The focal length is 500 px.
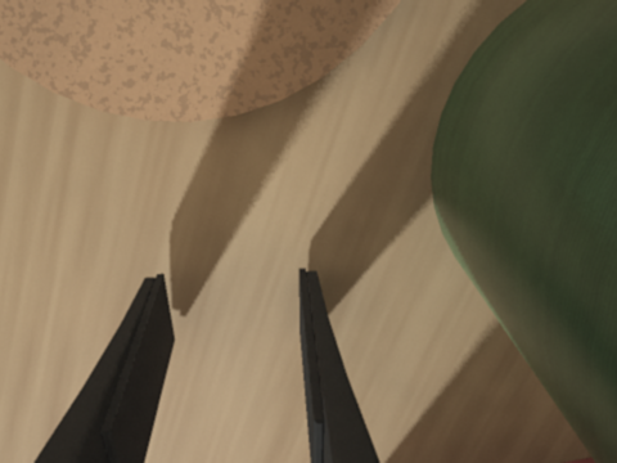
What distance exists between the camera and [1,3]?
0.087 m

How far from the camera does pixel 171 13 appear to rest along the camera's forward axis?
87mm

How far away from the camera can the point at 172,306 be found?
11.1 centimetres

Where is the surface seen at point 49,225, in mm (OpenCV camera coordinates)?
(-56, -1, 105)

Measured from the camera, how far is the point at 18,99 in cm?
9.7

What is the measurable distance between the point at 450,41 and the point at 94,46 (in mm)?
65

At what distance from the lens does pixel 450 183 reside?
0.086m

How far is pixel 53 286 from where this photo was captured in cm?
11.0

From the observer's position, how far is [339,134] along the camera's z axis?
0.098 m

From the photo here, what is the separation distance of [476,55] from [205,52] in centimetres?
4.9

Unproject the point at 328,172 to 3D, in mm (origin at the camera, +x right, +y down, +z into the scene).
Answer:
(4, -12, 101)

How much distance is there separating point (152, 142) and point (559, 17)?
0.240ft

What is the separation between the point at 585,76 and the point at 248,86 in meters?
0.057

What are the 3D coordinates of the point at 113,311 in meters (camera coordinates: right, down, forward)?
(-0.044, 0.018, 0.112)

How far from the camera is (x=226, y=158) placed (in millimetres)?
100

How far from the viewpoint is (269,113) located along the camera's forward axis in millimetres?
97

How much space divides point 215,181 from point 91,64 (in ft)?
0.102
